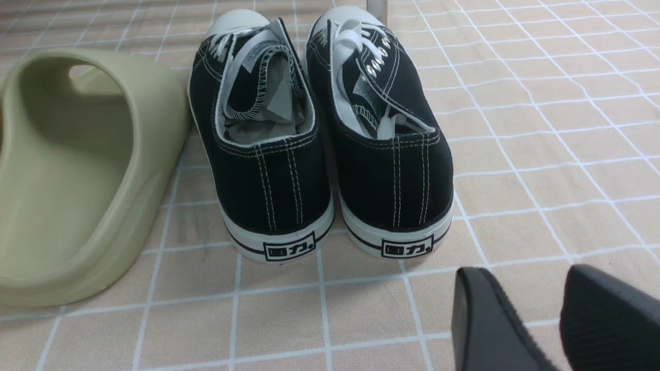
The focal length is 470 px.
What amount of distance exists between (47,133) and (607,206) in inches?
15.07

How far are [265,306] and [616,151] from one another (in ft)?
0.901

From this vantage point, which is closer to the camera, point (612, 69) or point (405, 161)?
point (405, 161)

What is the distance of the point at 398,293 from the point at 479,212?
0.084 meters

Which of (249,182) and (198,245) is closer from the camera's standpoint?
(249,182)

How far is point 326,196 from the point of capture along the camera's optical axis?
0.273 meters

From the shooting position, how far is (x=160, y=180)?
0.313m

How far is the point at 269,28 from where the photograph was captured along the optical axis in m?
0.318

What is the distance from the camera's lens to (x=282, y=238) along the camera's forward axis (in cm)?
26.1

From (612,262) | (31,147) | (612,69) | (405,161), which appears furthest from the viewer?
(612,69)

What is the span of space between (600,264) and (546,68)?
0.753 ft

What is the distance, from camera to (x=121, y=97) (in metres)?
0.386

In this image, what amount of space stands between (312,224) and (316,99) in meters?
0.094

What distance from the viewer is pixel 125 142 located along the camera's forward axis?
0.343m

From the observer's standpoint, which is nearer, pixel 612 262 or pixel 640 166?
pixel 612 262

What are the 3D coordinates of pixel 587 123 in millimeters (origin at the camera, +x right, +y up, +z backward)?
(194, 55, -369)

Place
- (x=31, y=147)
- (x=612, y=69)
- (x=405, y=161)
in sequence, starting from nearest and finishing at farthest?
1. (x=405, y=161)
2. (x=31, y=147)
3. (x=612, y=69)

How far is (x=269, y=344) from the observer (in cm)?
24.0

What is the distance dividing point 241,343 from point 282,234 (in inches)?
2.39

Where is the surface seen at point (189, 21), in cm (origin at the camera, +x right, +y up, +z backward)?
(-17.2, 19.8, -53.8)

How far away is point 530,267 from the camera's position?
10.62 inches

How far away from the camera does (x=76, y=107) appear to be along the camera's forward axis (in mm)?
367

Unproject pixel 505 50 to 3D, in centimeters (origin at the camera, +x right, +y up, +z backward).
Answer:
(16.2, 14.1, -46.1)
